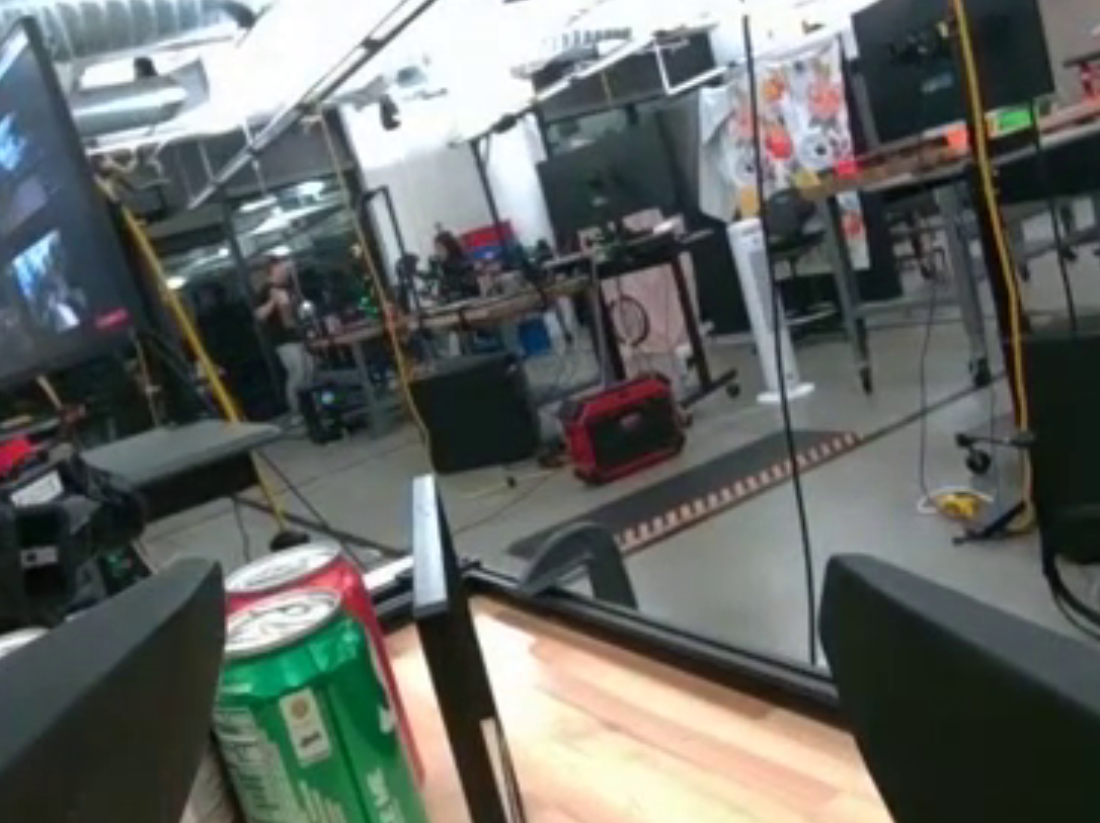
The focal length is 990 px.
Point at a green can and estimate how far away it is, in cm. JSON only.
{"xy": [305, 718], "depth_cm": 34.2}
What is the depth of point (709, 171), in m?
5.366
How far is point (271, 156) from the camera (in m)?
5.048
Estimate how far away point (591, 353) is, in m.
4.921
